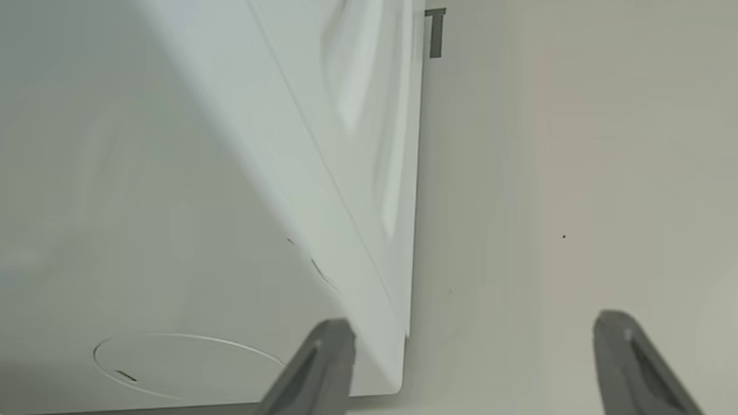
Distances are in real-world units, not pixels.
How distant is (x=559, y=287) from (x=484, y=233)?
7.4cm

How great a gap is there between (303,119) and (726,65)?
16.61 inches

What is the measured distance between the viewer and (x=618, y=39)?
547mm

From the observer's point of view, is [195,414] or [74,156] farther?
[195,414]

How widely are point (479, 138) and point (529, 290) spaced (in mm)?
156

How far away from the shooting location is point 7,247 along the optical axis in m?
0.258

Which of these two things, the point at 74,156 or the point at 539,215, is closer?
the point at 74,156

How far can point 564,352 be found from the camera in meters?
0.383

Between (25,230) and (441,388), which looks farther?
(441,388)

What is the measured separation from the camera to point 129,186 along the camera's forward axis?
0.718ft

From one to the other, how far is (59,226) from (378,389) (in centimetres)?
19.8

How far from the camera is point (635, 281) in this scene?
0.399 meters

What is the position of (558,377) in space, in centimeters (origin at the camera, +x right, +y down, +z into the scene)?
(12.1, 10.9, 37.4)

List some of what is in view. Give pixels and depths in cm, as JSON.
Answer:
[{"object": "big white washing machine", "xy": [60, 120], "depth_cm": 19.6}]

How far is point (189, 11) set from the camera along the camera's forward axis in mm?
175

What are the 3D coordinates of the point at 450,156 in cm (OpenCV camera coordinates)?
(6.9, -4.3, 51.5)

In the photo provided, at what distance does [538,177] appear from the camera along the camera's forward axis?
18.76 inches

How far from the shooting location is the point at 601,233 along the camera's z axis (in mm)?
429
